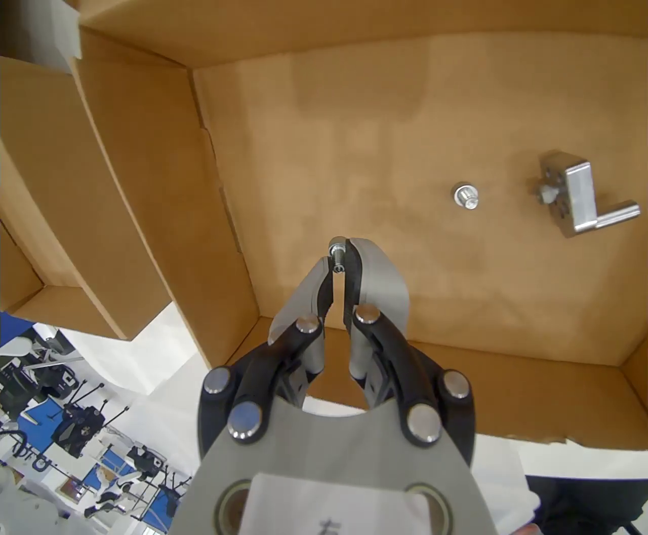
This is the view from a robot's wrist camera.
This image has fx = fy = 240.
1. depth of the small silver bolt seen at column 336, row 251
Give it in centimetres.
12.3 centimetres
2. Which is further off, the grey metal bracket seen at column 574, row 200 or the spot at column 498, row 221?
the spot at column 498, row 221
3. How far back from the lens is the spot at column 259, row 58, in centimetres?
13.0 centimetres
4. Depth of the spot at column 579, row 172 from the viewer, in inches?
4.0 inches
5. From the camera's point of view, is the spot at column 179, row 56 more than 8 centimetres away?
yes
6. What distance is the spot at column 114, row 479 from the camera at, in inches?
91.9 inches
